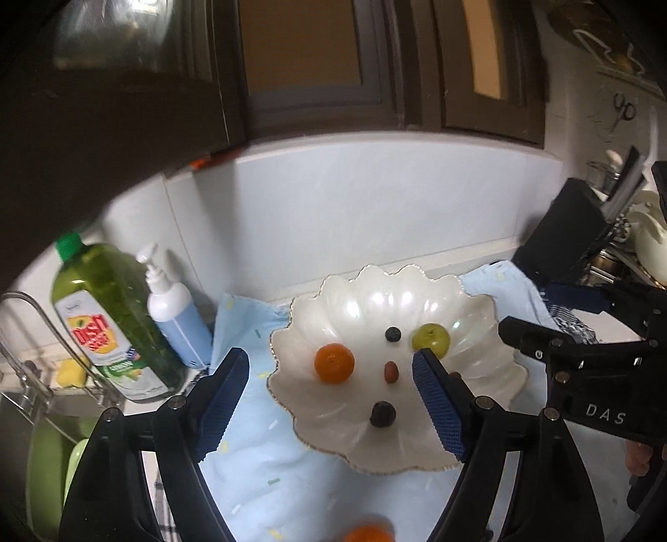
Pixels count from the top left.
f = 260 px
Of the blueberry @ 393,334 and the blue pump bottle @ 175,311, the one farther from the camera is the blueberry.
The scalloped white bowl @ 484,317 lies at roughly 287 millimetres from the camera.
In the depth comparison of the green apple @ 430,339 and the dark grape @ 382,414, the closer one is the dark grape.
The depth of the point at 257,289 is 356 millimetres.
